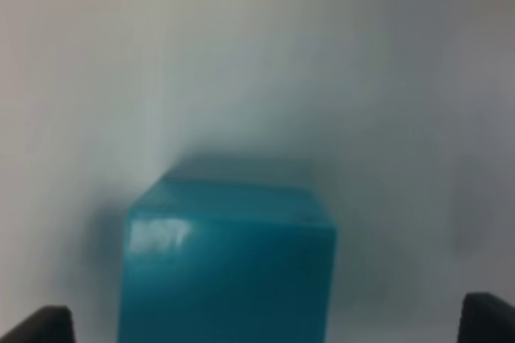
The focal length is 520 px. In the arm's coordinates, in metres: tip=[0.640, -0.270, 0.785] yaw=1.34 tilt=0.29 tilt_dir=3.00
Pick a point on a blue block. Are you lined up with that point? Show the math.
Blue block: pixel (228, 260)
Going straight down, the gripper lands at: (255, 324)
Offset right in the image ≈ -0.006 m
Offset up in the image ≈ 0.019 m
Image right, in the arm's axes = (cos(yaw), sin(yaw)) = (cos(1.34), sin(1.34)) = (0.229, 0.973)
Image up, in the arm's axes = (-sin(yaw), cos(yaw)) = (-0.973, 0.229)
Move = offset right · image right + offset up · image up = -0.006 · (0.229, 0.973) + 0.019 · (-0.973, 0.229) = (-0.020, -0.001) m
Goal = tip + move = (0.640, -0.270) + (-0.020, -0.001) = (0.620, -0.271) m
Distance to move = √((-0.020)² + (-0.001)²) = 0.02002 m
Lined up (within 0.02 m)? 0.02002 ≥ 0.02, so no
